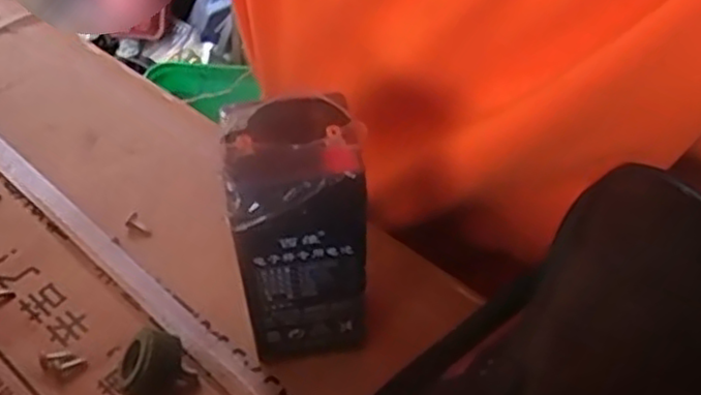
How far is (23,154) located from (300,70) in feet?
0.523

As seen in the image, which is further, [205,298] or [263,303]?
[205,298]

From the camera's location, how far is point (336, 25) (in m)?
0.315

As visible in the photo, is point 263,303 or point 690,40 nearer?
point 690,40

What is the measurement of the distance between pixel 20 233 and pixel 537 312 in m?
0.254

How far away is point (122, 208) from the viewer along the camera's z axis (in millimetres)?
369

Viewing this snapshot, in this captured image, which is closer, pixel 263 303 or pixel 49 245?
pixel 263 303

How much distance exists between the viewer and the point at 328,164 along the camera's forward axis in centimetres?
24.6

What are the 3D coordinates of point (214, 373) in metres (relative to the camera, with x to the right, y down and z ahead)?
(-0.057, 0.073, 0.306)

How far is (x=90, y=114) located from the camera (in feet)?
1.393

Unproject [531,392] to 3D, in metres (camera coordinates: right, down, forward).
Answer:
(0.057, 0.061, 0.229)

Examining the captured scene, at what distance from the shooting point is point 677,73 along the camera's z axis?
0.708ft

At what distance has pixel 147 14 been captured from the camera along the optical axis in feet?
6.342

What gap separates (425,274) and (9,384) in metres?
0.185

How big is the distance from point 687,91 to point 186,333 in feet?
0.723

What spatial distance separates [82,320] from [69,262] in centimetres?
3.4

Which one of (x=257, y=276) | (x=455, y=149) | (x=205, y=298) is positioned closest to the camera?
(x=257, y=276)

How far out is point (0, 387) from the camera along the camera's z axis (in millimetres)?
308

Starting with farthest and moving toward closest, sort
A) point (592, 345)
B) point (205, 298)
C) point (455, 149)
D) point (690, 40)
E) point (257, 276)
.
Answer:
point (205, 298) > point (455, 149) > point (257, 276) > point (592, 345) > point (690, 40)

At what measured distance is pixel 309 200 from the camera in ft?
0.806

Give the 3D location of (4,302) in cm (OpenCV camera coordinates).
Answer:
(-15.8, 4.8, 33.6)

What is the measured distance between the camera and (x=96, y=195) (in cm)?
37.7

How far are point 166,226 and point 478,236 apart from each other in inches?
6.25
